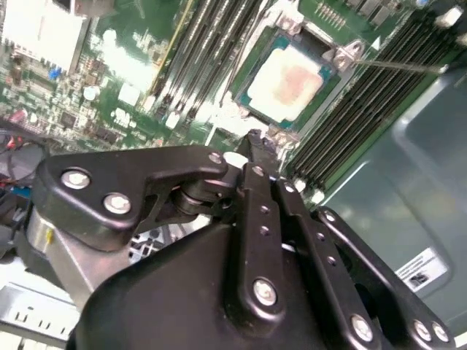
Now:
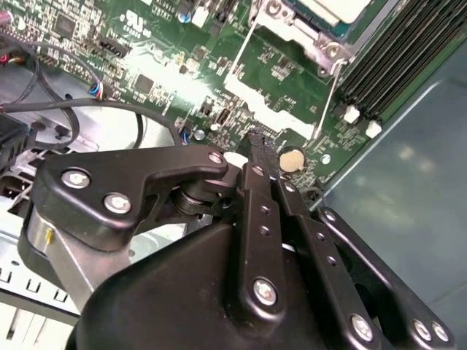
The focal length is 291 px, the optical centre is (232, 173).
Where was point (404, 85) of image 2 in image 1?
[342, 161]
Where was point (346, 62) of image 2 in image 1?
[293, 146]
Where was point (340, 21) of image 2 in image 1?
[284, 119]
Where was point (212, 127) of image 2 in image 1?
hidden
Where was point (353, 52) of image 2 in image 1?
[298, 138]
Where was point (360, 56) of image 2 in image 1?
[304, 141]
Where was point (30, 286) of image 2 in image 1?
[41, 324]
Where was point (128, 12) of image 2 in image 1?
[117, 109]
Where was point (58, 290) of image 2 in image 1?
[65, 326]
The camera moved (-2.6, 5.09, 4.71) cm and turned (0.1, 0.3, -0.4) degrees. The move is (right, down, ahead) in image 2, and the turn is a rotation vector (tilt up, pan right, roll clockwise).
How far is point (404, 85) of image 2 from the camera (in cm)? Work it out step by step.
In image 1: (342, 161)
Lens distortion: small
Corrected for the turn = (342, 161) rotated by (-0.1, -0.3, 0.4) degrees = (340, 162)
Parallax in y = 162 - 85 = 77 px
Pixels from centre = 162 - 173 = -11 px
Depth = (focal length × move down - pixels from centre × move ahead) / parallax = (291 × 5.09 - (-11) × 4.71) / 77 = (1481.19 - (-51.81)) / 77 = 1533 / 77 = 19.9 cm
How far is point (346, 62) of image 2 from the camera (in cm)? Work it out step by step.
In image 1: (293, 146)
Lens distortion: small
Corrected for the turn = (293, 146) rotated by (-0.1, -0.3, 0.4) degrees = (292, 147)
Parallax in y = 147 - 62 = 85 px
Pixels from centre = 147 - 173 = -26 px
Depth = (focal length × move down - pixels from centre × move ahead) / parallax = (291 × 5.09 - (-26) × 4.71) / 85 = (1481.19 - (-122.46)) / 85 = 1603.65 / 85 = 18.9 cm
